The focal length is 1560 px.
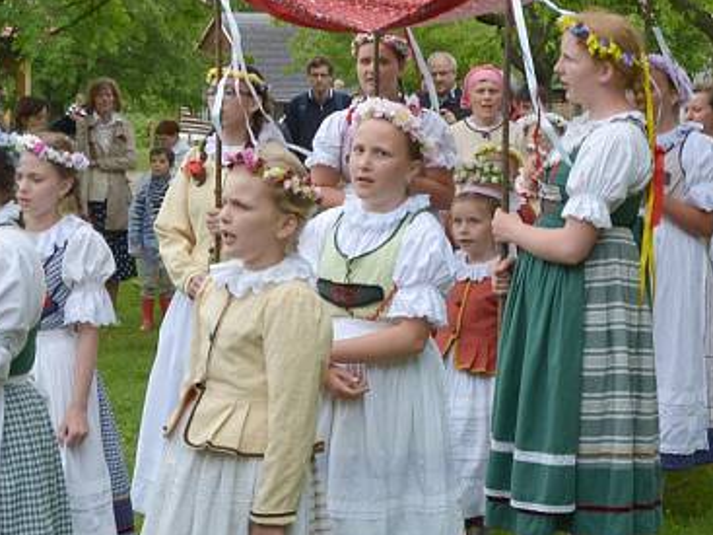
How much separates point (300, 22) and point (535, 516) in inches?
79.2

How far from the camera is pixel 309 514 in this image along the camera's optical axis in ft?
13.1

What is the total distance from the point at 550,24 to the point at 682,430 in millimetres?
10440

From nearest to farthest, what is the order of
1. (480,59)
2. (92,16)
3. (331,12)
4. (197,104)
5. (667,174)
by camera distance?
(331,12), (667,174), (92,16), (197,104), (480,59)

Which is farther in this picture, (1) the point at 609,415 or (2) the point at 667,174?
(2) the point at 667,174

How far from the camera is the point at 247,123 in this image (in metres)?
6.21

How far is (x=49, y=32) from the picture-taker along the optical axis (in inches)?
431

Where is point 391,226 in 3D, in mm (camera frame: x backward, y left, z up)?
(-4847, -108, 126)

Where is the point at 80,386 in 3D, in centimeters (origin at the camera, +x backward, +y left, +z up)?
(-539, 95, -41)

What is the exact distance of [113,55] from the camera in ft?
47.2

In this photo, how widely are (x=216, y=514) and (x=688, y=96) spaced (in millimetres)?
3754

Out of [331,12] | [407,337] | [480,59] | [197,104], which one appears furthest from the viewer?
[480,59]

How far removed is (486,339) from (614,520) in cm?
105

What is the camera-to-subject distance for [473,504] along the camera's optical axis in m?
5.85

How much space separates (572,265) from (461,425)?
1.06 m

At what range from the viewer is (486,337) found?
589 centimetres

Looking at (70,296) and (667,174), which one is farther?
(667,174)

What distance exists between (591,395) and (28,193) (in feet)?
7.06

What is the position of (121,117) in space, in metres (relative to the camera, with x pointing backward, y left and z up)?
(-13.39, 2.02, 1.28)

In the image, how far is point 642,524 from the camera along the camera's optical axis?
5128 millimetres

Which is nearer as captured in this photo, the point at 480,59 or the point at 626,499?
the point at 626,499

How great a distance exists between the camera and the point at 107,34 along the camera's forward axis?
1167cm

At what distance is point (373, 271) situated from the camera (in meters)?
4.80
